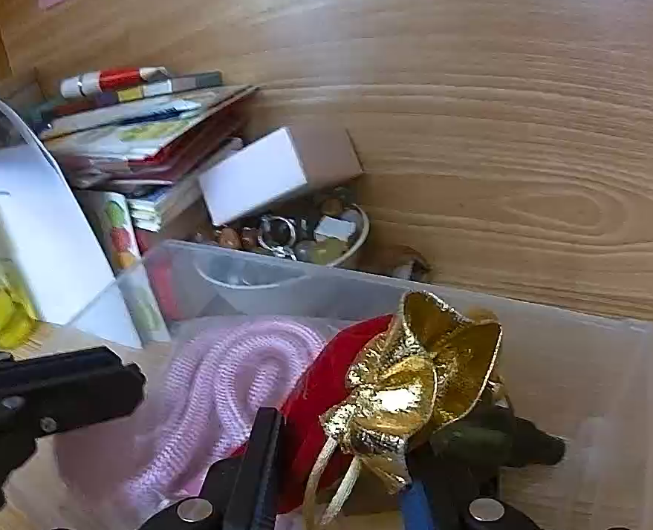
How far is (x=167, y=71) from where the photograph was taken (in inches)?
11.38

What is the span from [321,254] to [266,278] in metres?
0.038

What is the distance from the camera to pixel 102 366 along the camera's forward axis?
0.151 m

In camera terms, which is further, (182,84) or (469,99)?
(182,84)

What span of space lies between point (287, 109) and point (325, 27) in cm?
6.4

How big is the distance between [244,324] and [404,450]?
132 millimetres

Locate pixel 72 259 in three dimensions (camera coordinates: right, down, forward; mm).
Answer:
(-168, -7, 271)

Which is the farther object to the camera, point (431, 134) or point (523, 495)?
point (431, 134)

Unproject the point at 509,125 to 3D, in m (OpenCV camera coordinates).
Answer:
(0.107, -0.084, 0.245)

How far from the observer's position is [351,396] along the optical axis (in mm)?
92

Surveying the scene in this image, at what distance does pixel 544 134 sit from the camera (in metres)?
0.239

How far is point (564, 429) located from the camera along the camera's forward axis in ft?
0.610

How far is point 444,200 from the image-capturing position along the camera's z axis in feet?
0.947

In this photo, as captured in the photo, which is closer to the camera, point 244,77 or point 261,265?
point 261,265

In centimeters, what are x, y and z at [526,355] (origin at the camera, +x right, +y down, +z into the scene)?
(8.4, 3.7, 17.7)

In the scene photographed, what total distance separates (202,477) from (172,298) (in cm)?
14.3

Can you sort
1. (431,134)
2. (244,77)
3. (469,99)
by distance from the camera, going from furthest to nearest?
(244,77)
(431,134)
(469,99)

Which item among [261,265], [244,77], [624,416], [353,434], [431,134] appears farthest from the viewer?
[244,77]

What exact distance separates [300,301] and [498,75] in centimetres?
16.8

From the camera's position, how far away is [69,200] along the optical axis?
0.233 metres

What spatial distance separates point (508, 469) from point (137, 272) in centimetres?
21.7

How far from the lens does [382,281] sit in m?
0.194

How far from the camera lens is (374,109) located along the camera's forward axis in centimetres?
27.5
